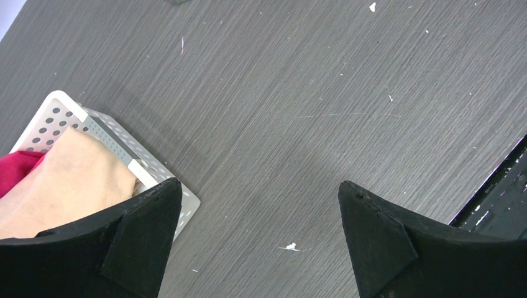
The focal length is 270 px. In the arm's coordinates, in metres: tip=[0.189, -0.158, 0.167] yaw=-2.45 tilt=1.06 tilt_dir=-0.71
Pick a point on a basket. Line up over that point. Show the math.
Basket: at (61, 113)
Going straight down, the gripper lands at: (301, 188)
Offset right in the image ≈ -0.277 m
Offset up in the image ≈ 0.088 m
Image right, in the arm's axes = (cos(yaw), sin(yaw)) = (cos(-2.45), sin(-2.45)) = (-0.770, -0.638)
Image up, in the arm's axes = (-sin(yaw), cos(yaw)) = (0.638, -0.770)
Move = offset right × image right + offset up × image up = -0.277 × (-0.770, -0.638) + 0.088 × (0.638, -0.770) = (0.269, 0.109) m
Goal = tip + move = (0.189, -0.158) + (0.269, 0.109) = (0.458, -0.049) m
Distance to move = √(0.269² + 0.109²) = 0.290 m
Lined up before moving (within 0.02 m)? 0.290 ≥ 0.02, so no
